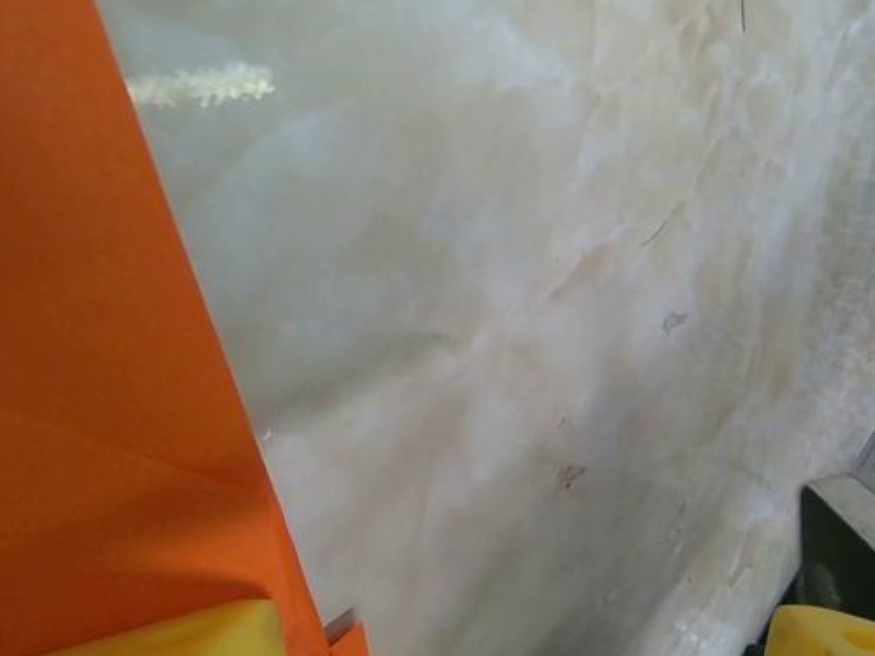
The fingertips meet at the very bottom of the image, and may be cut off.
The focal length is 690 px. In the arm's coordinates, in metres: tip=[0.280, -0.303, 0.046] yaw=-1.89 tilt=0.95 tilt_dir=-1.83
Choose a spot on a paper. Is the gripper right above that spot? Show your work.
Paper: at (92, 343)
Spot straight below the gripper: (363, 550)
Error right in the picture ≈ -0.033 m
Error up in the picture ≈ 0.045 m
Picture right, in the arm's axes = (cos(yaw), sin(yaw)) = (cos(-1.89), sin(-1.89)) = (-0.314, -0.949)
Picture up, in the arm's axes = (-sin(yaw), cos(yaw)) = (0.949, -0.314)
Move = error right × picture right + error up × picture up = -0.033 × (-0.314, -0.949) + 0.045 × (0.949, -0.314) = (0.053, 0.017) m
New position = tip + move = (0.280, -0.303) + (0.053, 0.017) = (0.333, -0.286) m
Distance to move = √(0.053² + 0.017²) = 0.056 m
Lined up (within 0.02 m)? 0.056 ≥ 0.02, so no
